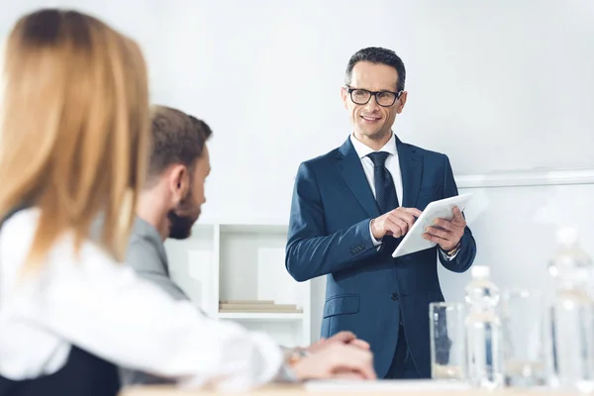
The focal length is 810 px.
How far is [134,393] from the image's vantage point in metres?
1.12

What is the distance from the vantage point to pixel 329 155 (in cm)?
282

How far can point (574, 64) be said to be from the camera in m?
3.37

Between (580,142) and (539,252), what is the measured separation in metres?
0.49

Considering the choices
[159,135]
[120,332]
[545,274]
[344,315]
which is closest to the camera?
[120,332]

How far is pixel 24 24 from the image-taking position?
4.09 feet

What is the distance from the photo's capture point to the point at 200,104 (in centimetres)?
364

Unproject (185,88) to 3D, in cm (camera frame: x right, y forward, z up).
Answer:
(-51, 367, 50)

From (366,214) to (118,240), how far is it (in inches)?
61.7

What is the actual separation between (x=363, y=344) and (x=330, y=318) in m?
1.02

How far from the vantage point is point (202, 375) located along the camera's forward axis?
112cm

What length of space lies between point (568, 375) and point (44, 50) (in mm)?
954

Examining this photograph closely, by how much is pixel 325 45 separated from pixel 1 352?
2.66 meters

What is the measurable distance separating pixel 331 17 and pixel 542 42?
92 cm

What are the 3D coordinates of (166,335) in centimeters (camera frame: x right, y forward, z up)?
(-18, 110, -19)

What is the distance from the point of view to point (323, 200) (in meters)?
2.73

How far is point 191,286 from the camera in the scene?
3.50 meters

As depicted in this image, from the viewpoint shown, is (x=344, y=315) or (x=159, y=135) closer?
(x=159, y=135)

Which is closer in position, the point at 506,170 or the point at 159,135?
the point at 159,135

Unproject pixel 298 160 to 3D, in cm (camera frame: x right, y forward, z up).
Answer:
(1, 353, 16)

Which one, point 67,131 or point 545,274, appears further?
point 545,274

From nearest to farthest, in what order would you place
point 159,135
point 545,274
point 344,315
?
1. point 159,135
2. point 344,315
3. point 545,274

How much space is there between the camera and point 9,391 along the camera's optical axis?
3.88 feet
